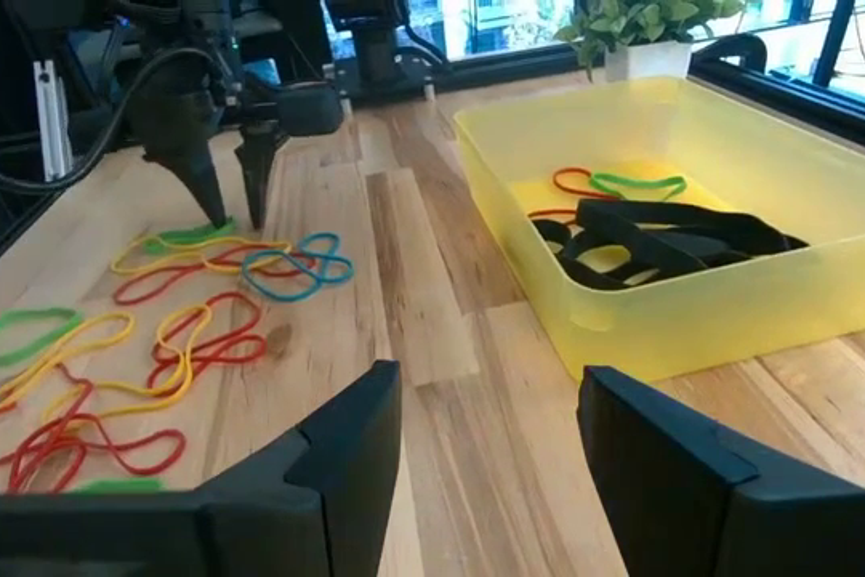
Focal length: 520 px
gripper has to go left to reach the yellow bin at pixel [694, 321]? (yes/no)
no
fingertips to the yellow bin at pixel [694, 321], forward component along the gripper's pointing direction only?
About 107 millimeters along the axis.
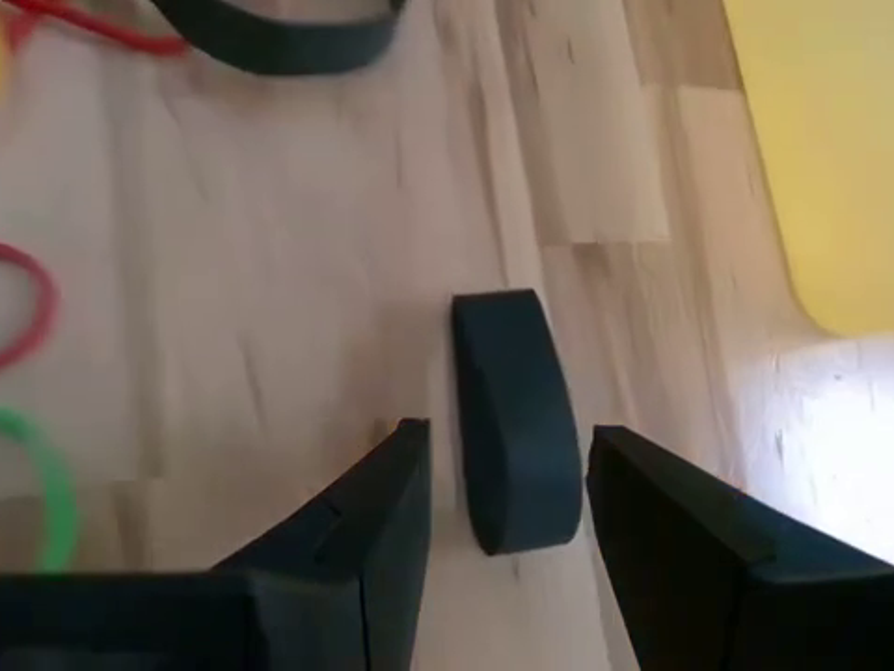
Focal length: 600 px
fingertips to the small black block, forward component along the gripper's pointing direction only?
About 7 millimeters along the axis.
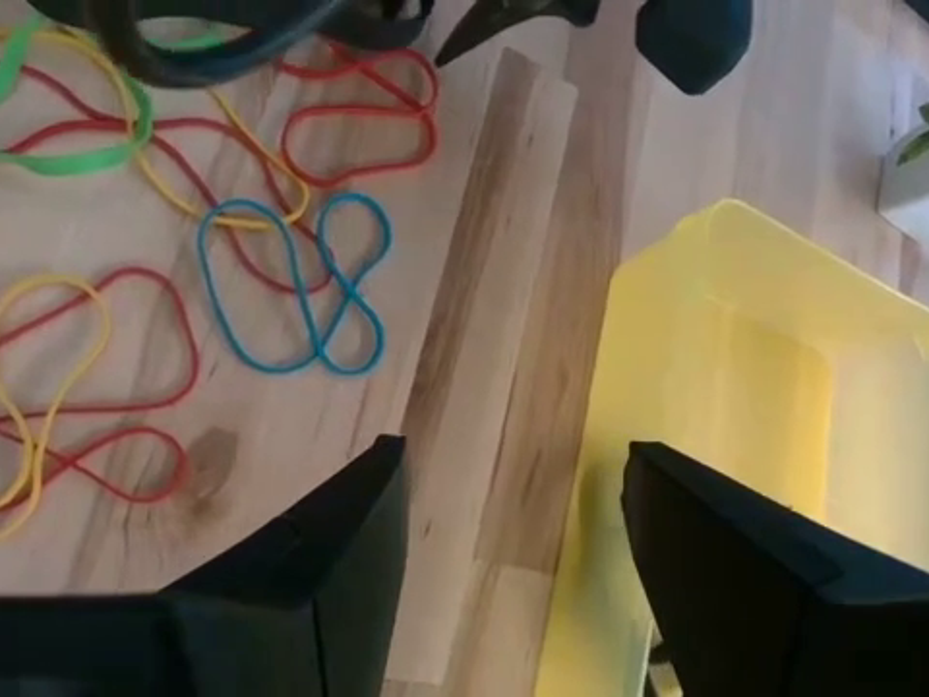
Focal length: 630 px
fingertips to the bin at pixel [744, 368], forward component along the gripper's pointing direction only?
About 214 millimeters along the axis.
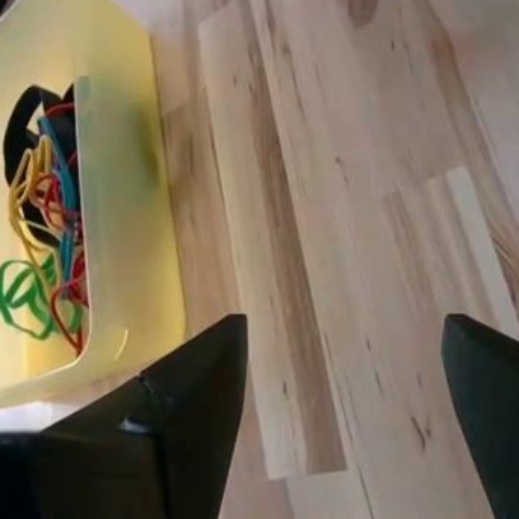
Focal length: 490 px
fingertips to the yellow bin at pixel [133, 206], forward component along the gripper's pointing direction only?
About 163 millimeters along the axis.
